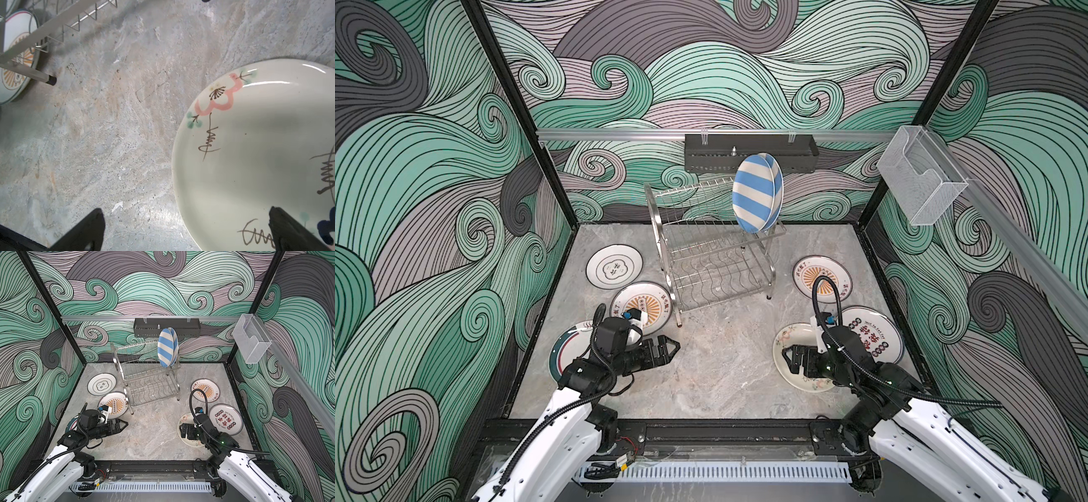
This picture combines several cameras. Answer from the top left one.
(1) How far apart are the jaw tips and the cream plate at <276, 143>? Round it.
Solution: Estimated at 5 in.
